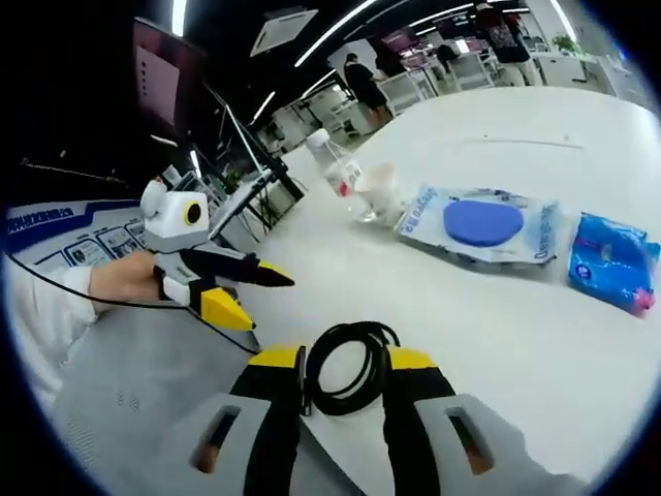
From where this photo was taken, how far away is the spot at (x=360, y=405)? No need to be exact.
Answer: 16 cm
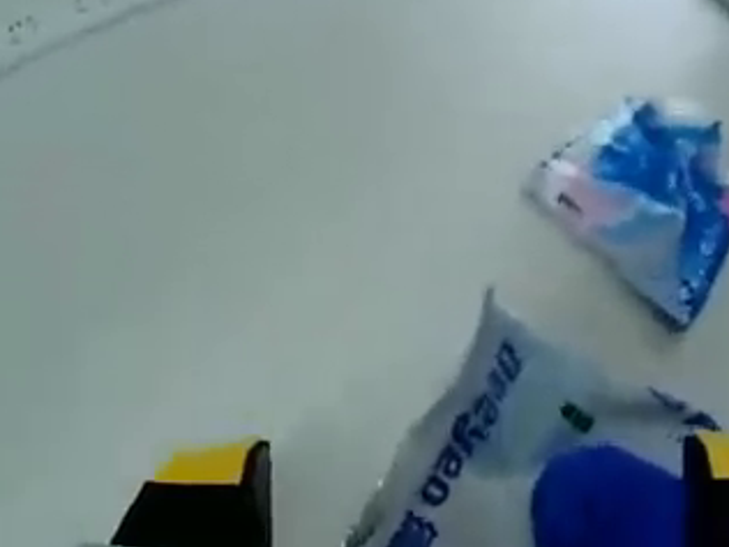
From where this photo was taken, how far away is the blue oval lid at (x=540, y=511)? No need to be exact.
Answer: 14 cm
